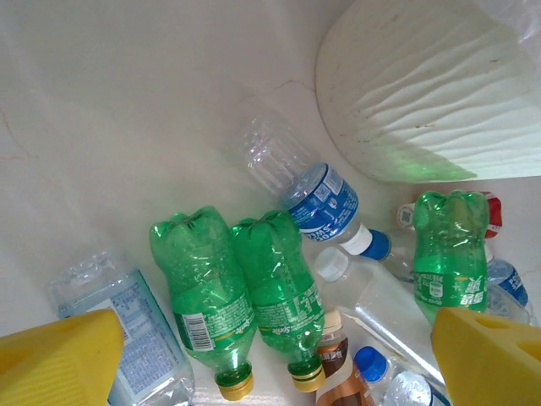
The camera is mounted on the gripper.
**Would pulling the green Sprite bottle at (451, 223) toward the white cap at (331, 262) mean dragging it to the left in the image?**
yes

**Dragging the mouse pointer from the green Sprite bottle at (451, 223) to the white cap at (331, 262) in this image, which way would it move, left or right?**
left

